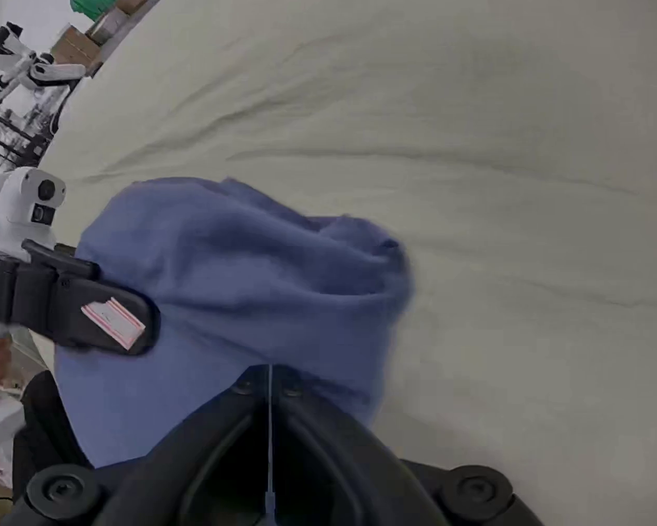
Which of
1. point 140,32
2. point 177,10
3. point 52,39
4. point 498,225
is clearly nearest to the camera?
point 498,225

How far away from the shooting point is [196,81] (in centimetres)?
32.4

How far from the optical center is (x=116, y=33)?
3.871 m

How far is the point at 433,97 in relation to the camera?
7.59 inches

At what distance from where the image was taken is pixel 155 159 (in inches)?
11.56

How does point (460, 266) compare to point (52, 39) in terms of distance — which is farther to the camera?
point (52, 39)

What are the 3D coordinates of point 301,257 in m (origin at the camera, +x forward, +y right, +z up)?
(0.158, -0.014, 0.003)

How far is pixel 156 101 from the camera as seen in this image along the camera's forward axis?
0.354 m

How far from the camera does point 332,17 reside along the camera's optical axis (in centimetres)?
26.8

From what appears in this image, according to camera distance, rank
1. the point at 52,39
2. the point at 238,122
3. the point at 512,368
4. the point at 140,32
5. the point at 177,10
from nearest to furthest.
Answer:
the point at 512,368 < the point at 238,122 < the point at 177,10 < the point at 140,32 < the point at 52,39

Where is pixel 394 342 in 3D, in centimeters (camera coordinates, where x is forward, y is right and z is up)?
(15.2, 3.6, -4.1)

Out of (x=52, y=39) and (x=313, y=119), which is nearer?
(x=313, y=119)

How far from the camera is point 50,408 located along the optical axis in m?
0.223

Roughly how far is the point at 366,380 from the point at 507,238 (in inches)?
4.27

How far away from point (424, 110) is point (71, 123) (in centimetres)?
95.5

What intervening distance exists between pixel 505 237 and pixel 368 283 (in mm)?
83

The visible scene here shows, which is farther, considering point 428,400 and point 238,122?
point 238,122

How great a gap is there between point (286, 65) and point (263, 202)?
17.4 centimetres

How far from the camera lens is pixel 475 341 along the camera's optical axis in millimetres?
142

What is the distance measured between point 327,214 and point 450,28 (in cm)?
21.9

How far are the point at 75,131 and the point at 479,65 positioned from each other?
862mm

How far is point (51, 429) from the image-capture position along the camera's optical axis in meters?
0.207

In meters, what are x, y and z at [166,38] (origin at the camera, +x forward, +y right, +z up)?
(0.470, -0.340, 0.511)
